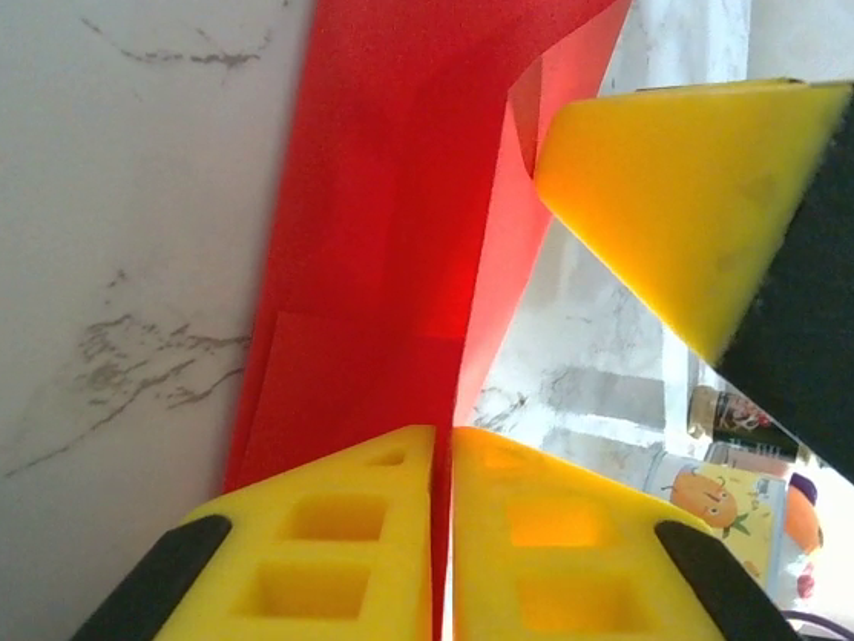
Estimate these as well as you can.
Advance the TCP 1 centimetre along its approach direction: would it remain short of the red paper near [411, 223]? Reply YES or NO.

YES

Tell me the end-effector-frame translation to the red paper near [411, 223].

left 0.2 inches; up 1.1 inches; forward 1.2 inches

